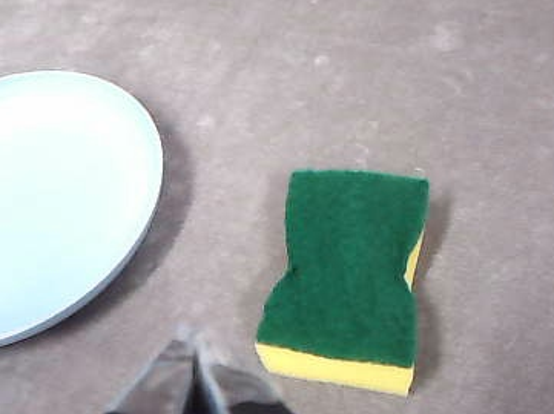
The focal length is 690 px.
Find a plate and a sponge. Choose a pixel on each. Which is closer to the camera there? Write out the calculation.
Plate: at (5, 204), depth ≈ 42.1 cm
Sponge: at (339, 318), depth ≈ 30.0 cm
Compare the depths: 30.0 < 42.1
Closer to the camera: sponge
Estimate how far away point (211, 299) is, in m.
0.360
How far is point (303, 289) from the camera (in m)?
0.312
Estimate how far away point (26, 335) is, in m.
0.347
